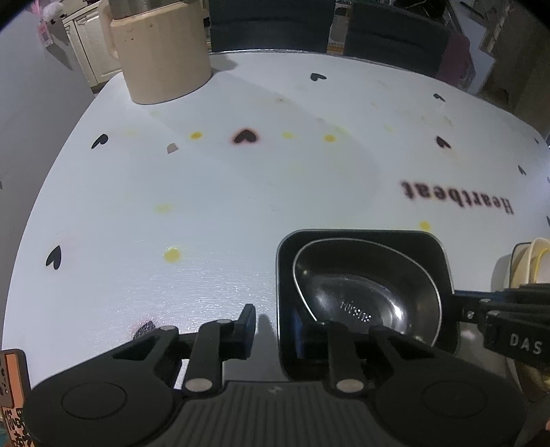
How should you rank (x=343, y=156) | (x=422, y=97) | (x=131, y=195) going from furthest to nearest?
(x=422, y=97)
(x=343, y=156)
(x=131, y=195)

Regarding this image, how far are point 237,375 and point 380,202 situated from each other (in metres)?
0.214

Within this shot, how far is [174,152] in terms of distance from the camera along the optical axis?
271 millimetres

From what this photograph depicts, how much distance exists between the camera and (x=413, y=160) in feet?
0.909

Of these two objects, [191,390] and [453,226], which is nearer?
[191,390]

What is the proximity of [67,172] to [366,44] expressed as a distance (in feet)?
2.903

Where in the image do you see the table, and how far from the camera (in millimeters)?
(206, 193), 247 millimeters

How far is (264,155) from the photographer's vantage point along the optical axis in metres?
0.268

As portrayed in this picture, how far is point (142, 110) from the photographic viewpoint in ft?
1.020

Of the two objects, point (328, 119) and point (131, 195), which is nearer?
point (131, 195)

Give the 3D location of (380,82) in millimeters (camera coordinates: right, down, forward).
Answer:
(192, -303, 358)

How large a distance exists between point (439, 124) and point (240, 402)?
1.502 feet

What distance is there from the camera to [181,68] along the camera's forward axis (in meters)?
0.282

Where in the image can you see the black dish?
[361,237]

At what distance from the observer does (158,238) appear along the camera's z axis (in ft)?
0.740

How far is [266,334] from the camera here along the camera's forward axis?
19.3 cm

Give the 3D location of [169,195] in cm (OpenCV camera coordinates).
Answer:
(-10.7, -5.8, 24.6)

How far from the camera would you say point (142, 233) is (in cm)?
22.7

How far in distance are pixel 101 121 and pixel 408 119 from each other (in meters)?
0.484
